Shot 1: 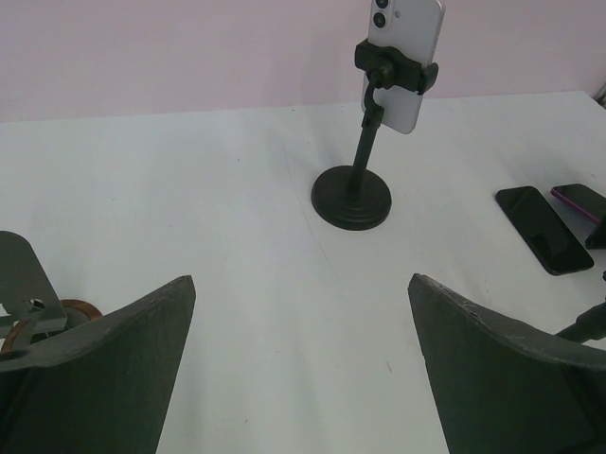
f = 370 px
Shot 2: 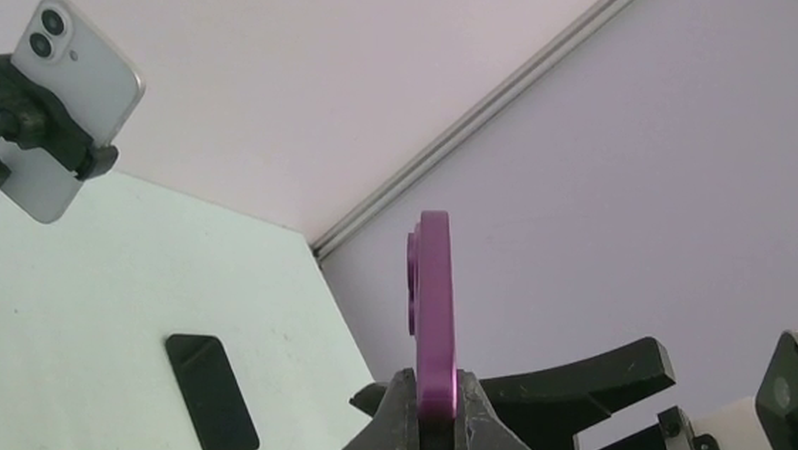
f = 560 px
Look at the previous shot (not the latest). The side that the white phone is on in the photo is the right.
